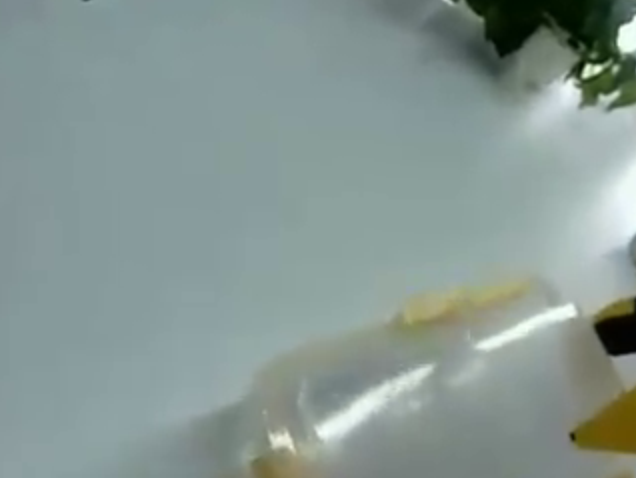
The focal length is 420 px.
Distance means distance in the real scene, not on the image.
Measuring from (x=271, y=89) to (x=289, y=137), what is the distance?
0.054m

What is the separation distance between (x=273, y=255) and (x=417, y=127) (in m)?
0.206

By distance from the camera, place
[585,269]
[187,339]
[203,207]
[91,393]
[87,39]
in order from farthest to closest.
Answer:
[585,269] > [87,39] > [203,207] > [187,339] > [91,393]

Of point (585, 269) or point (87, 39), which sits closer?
point (87, 39)

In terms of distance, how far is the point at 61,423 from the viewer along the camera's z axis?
0.445ft

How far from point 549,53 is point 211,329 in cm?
55.0

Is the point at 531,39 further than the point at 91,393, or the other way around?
the point at 531,39

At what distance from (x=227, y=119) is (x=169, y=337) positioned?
15.2cm

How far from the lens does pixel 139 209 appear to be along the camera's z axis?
206mm

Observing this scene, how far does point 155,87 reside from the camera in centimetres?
26.2

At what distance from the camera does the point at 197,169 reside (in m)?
0.236

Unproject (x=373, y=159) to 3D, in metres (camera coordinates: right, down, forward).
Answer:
(0.039, -0.059, 0.305)

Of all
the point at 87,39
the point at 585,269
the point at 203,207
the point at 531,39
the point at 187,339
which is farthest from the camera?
the point at 531,39

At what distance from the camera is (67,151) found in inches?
8.17

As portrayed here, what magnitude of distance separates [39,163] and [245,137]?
130 mm

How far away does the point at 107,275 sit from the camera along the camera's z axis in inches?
7.08

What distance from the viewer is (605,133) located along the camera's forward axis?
0.730 metres

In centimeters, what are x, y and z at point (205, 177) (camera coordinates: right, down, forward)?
(-6.5, -3.6, 23.4)

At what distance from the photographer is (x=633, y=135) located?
945mm

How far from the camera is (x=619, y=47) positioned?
17.92 inches

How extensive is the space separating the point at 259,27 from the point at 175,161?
19.6cm

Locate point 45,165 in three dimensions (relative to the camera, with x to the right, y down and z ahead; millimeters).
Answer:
(-152, -46, 197)

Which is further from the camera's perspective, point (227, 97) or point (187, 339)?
point (227, 97)
